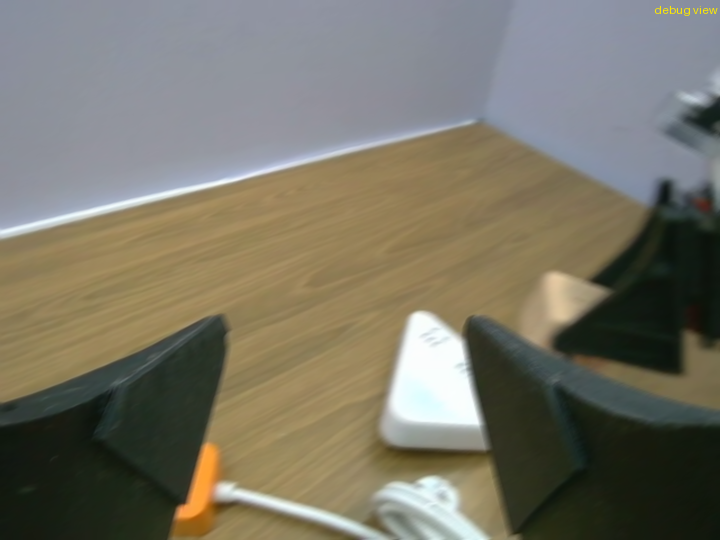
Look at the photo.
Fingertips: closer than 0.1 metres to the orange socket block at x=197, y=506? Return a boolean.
False

